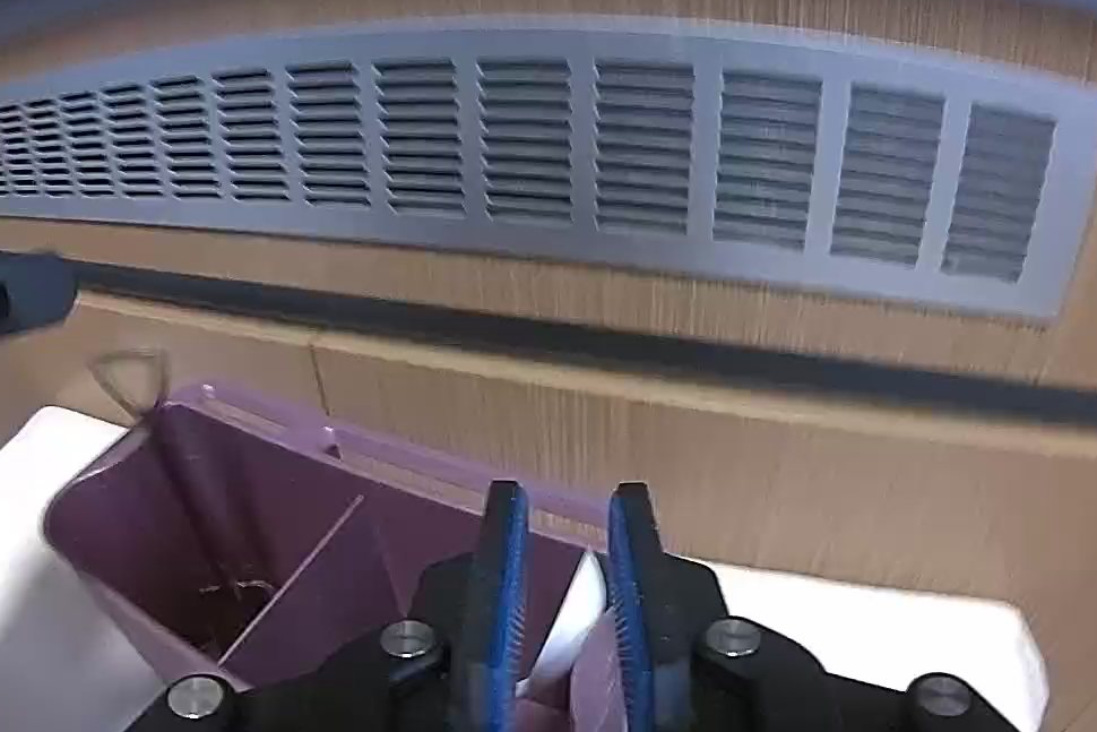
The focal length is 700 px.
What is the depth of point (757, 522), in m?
0.270
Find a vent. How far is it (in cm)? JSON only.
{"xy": [641, 100], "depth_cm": 19.9}
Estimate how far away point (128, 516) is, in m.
0.209
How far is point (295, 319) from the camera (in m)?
0.297
